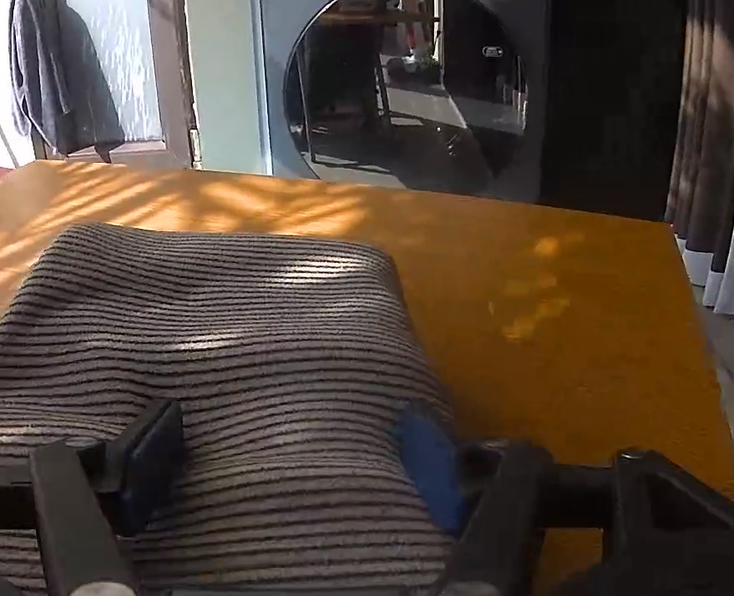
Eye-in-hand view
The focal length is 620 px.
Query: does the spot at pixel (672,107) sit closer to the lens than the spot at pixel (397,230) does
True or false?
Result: False.
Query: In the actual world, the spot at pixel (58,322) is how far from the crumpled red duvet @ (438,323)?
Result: I can't spot any crumpled red duvet.
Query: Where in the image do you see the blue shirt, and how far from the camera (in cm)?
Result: I can't tell, because I don't see any blue shirt.
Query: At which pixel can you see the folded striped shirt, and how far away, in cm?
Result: (214,361), 15.4 cm
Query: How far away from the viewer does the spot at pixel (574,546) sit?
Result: Approximately 17.8 cm.
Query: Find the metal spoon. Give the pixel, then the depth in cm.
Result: I can't tell, because I don't see any metal spoon.
